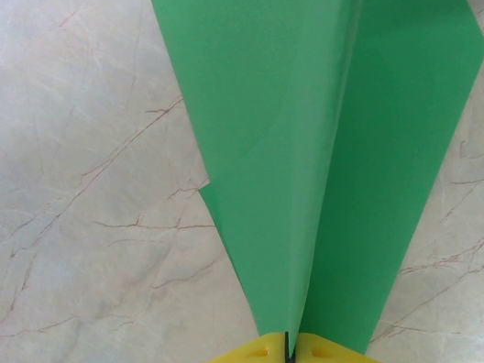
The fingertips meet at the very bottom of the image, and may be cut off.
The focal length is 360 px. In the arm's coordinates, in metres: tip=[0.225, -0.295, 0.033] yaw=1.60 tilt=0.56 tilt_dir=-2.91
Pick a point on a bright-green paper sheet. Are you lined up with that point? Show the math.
Bright-green paper sheet: pixel (324, 102)
Going straight down, the gripper lands at: (297, 341)
Offset right in the picture ~ 0.009 m
Offset up in the picture ~ 0.073 m
Picture right, in the arm's axes = (cos(yaw), sin(yaw)) = (cos(1.60), sin(1.60)) = (-0.029, 1.000)
Picture up, in the arm's axes = (-sin(yaw), cos(yaw)) = (-1.000, -0.029)
Move = offset right * picture right + offset up * picture up = 0.009 * (-0.029, 1.000) + 0.073 * (-1.000, -0.029) = (-0.073, 0.007) m
Target = tip + move = (0.225, -0.295) + (-0.073, 0.007) = (0.152, -0.288) m
Distance to move = sqrt((-0.073)**2 + 0.007**2) = 0.073 m
Lined up (within 0.02 m)? 0.073 >= 0.02, so no
